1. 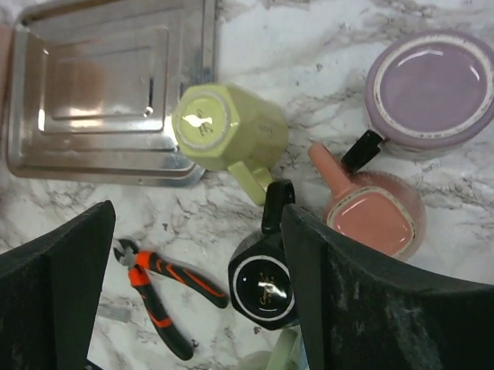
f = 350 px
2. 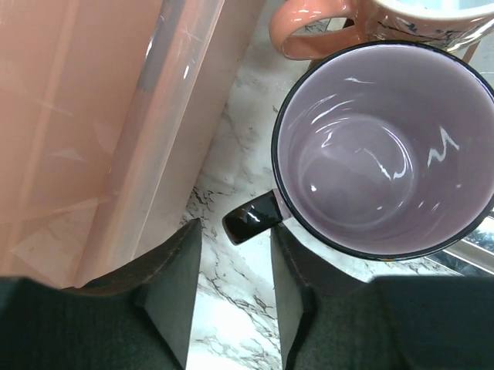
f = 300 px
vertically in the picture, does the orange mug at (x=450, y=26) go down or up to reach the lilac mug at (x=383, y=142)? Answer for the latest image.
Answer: down
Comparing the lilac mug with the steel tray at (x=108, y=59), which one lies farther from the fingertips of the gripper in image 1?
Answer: the steel tray
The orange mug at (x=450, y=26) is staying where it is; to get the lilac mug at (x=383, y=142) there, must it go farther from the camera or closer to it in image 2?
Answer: closer
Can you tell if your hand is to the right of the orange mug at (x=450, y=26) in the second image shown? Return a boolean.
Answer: false
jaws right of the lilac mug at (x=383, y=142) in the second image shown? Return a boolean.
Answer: false
